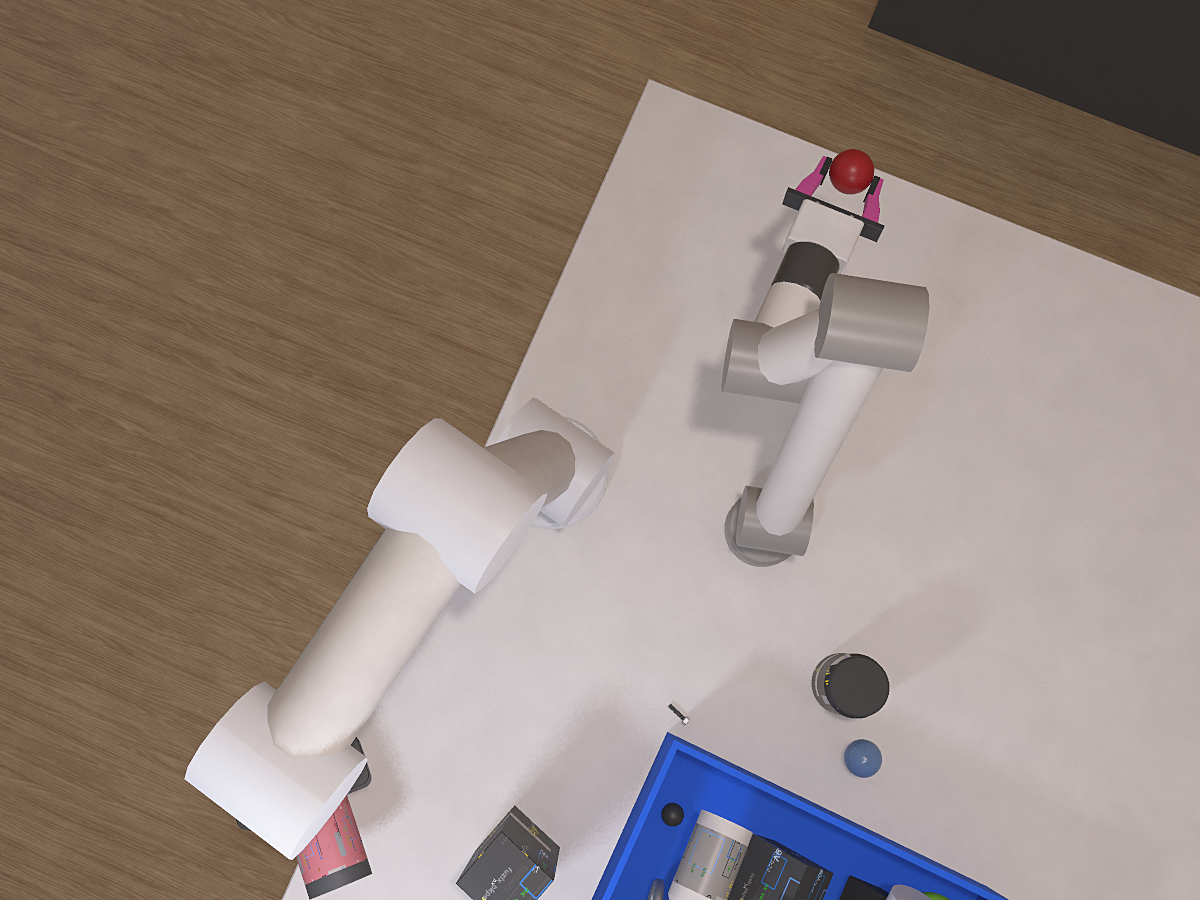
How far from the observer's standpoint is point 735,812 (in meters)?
1.328

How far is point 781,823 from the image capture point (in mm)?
1326

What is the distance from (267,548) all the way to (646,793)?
1.158 meters

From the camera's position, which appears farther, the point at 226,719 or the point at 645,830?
the point at 645,830

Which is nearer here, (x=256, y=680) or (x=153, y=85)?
(x=256, y=680)

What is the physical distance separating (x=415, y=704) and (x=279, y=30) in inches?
62.31

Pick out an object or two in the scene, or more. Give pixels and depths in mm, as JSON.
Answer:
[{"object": "jar", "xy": [850, 685], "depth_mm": 1256}]

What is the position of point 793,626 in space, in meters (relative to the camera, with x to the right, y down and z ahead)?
(0.228, 0.208, 1.367)

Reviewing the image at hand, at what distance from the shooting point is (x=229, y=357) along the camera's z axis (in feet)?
7.343

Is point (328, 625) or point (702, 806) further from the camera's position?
point (702, 806)

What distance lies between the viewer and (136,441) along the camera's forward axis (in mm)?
2210

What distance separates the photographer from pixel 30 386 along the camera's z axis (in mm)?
2228

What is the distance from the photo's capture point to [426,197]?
2294 mm

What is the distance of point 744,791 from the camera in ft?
4.371

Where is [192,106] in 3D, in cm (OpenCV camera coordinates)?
(-81.5, -68.7, 232.4)

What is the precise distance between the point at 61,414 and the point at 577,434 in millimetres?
1377

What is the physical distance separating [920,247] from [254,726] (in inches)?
38.15

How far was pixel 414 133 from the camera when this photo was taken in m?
2.316
